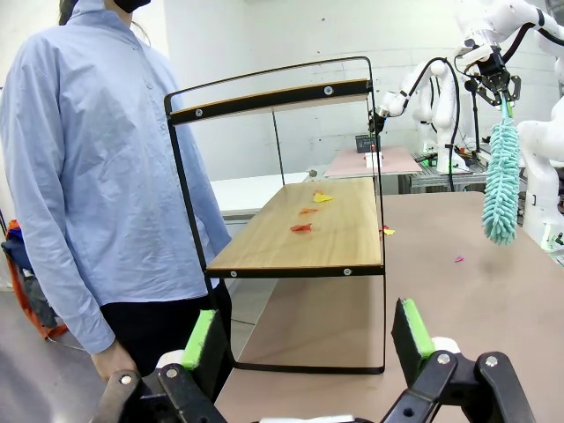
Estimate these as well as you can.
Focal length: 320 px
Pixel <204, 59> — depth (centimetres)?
212.1
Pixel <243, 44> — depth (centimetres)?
288.2
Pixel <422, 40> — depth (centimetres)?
274.7
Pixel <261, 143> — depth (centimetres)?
332.9
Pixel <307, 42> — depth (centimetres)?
300.3
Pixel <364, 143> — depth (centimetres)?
243.9
